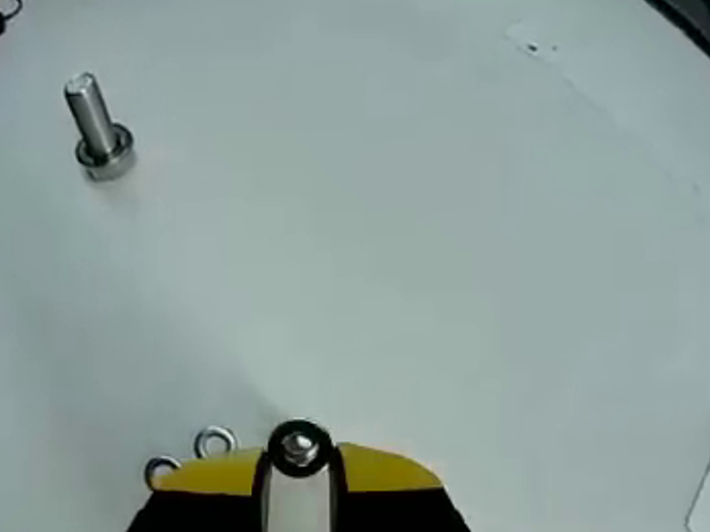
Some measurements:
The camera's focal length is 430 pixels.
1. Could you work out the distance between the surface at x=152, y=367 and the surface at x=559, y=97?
around 39.2 centimetres
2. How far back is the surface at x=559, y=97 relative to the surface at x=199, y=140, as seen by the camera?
around 9.6 centimetres
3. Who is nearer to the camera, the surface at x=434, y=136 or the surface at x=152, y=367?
the surface at x=152, y=367
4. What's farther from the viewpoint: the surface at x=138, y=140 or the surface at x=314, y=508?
the surface at x=138, y=140
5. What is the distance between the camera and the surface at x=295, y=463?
around 12.3 centimetres
